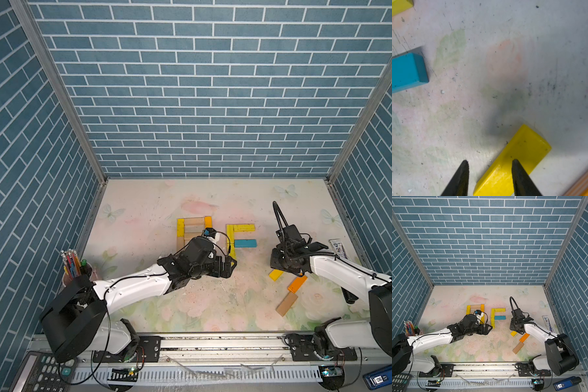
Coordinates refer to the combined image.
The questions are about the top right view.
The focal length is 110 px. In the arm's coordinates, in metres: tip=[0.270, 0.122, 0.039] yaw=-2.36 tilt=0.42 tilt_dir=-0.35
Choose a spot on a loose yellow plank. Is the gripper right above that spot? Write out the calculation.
Loose yellow plank: pixel (524, 152)
Going straight down, the gripper lands at: (493, 146)
Gap right in the image ≈ 0.033 m
Gap up in the image ≈ 0.003 m
Image right, in the arm's axes = (cos(yaw), sin(yaw)) = (cos(-2.36), sin(-2.36)) = (-0.710, -0.704)
Image up, in the arm's axes = (-sin(yaw), cos(yaw)) = (0.704, -0.710)
Move = gap right × image right + gap up × image up = 0.033 × (-0.710, -0.704) + 0.003 × (0.704, -0.710) = (-0.021, -0.025) m
Goal = tip + move = (0.270, 0.122) + (-0.021, -0.025) = (0.249, 0.097) m
Length of the move = √((-0.021)² + (-0.025)²) = 0.033 m
Lined up (within 0.02 m)? 0.033 ≥ 0.02, so no
